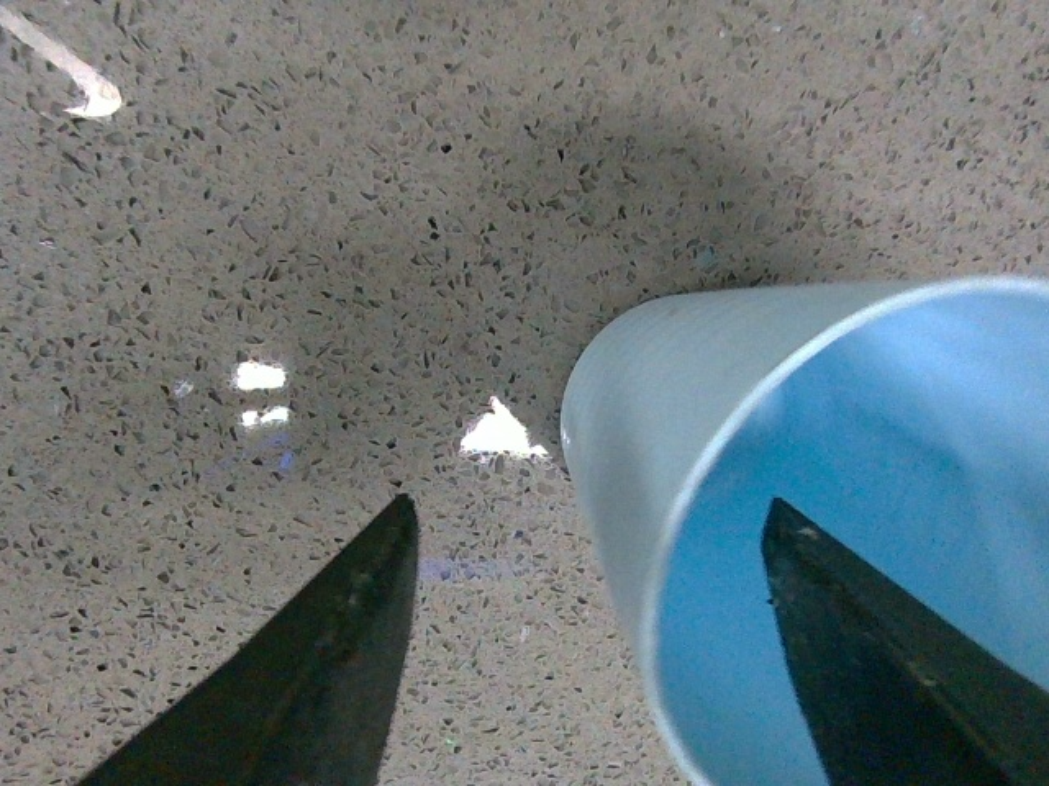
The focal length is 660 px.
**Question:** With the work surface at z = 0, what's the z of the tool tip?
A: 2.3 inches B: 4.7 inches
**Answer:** A

